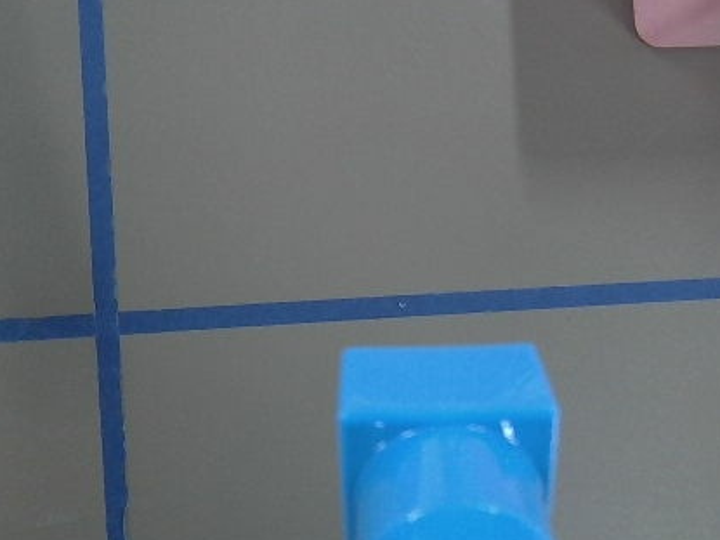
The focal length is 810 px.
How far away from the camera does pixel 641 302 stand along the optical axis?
37.6cm

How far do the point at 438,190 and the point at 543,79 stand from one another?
0.07m

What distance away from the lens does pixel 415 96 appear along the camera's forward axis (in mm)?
365

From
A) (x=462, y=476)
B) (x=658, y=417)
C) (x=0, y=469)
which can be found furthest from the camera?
(x=658, y=417)

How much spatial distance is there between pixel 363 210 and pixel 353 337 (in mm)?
57

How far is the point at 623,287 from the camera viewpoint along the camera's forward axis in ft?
1.23

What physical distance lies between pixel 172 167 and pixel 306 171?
0.06 meters

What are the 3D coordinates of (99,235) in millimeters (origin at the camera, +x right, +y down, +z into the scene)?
(-111, -15, 349)

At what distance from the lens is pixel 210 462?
1.158ft

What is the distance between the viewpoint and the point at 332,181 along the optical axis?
360 millimetres

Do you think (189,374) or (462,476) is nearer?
(462,476)

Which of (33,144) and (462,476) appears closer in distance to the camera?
(462,476)

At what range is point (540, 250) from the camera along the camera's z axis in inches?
14.59

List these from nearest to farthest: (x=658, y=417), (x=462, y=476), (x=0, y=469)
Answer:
(x=462, y=476) < (x=0, y=469) < (x=658, y=417)

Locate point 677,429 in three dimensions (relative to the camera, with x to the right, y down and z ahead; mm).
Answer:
(150, 76, 377)

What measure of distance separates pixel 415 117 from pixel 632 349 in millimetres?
148

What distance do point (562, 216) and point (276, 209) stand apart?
13.2 centimetres

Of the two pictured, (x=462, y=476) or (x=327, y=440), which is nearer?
(x=462, y=476)

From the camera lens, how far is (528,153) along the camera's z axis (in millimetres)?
370

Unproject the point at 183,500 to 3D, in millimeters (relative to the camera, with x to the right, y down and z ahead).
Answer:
(-77, 100, 352)

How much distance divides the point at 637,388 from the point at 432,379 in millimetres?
263

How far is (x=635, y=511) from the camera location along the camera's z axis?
0.37 meters

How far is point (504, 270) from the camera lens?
0.37 metres
